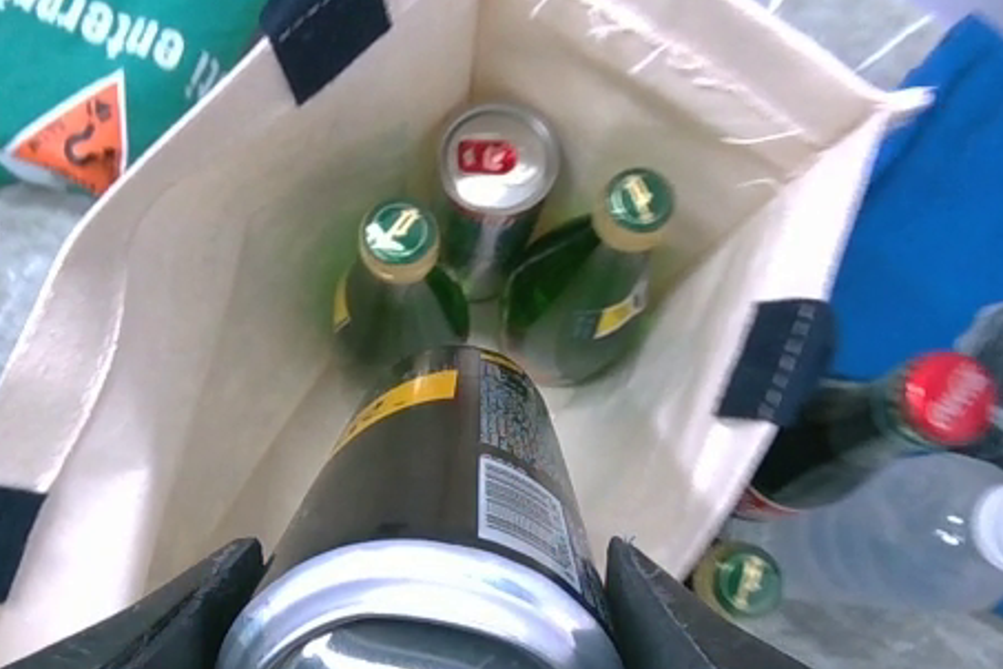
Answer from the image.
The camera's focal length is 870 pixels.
Given the green cap at (397,227) and the yellow label at (437,386), the farther one from the lens is the green cap.
The true width of the green cap at (397,227) is 1.1 in.
From the green Perrier bottle at (397,304) to the green cap at (397,227) it is 1.8 in.
